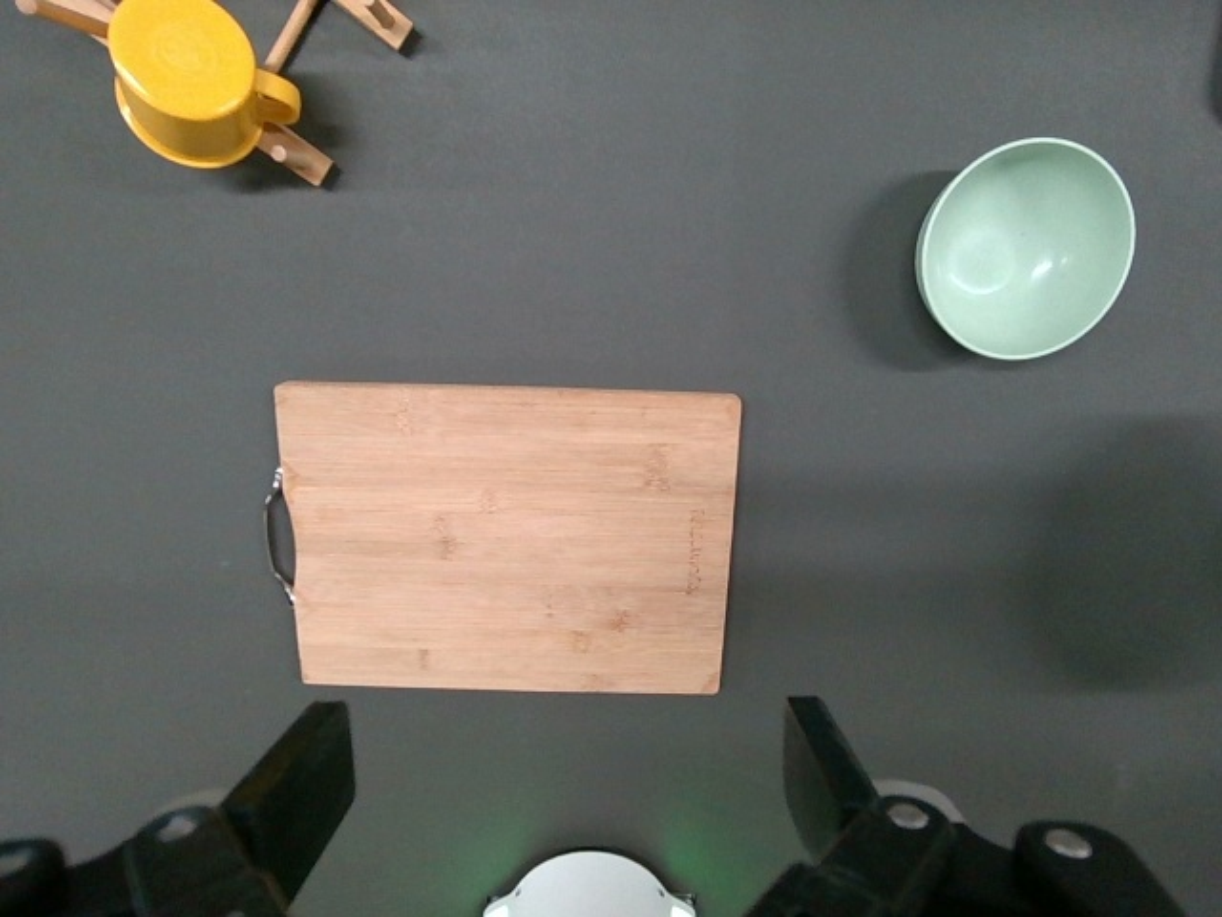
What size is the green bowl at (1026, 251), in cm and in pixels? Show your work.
Real span ≈ 13.4 cm
Edge pixels: (955, 176), (1098, 319)
Span in pixels = √((1098 − 955)² + (319 − 176)²) = 202 px
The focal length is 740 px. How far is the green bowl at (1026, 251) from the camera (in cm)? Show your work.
Distance = focal length × real span ÷ span in pixels = 740 × 13.4 ÷ 202 = 49.1 cm
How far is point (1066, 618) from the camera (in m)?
0.586
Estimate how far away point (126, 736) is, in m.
0.604
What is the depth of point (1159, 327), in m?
0.528
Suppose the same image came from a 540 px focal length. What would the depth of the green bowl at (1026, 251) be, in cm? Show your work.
Distance = focal length × real span ÷ span in pixels = 540 × 13.4 ÷ 202 = 35.8 cm
